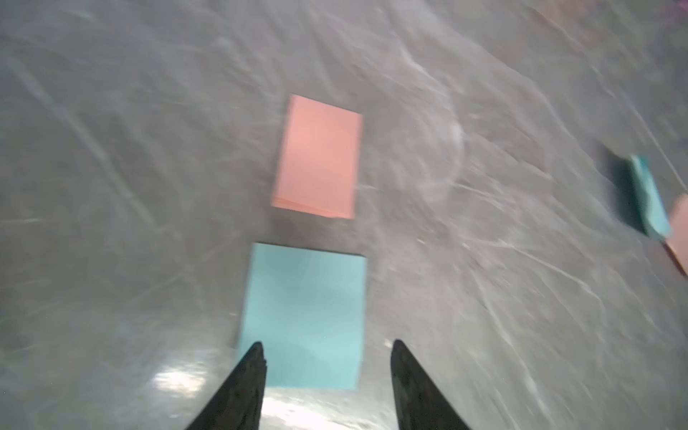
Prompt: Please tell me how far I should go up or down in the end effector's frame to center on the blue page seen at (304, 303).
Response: The up/down offset of the blue page seen at (304, 303) from the tool axis, in the gripper's frame, is 1.1 inches down.

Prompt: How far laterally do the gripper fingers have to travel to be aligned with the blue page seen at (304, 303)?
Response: Measured sideways from the fingers, the position of the blue page seen at (304, 303) is 0.7 inches left.

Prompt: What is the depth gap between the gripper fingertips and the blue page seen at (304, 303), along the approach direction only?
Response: The forward distance from the fingertips along the gripper's pointing direction to the blue page seen at (304, 303) is 2.0 inches.

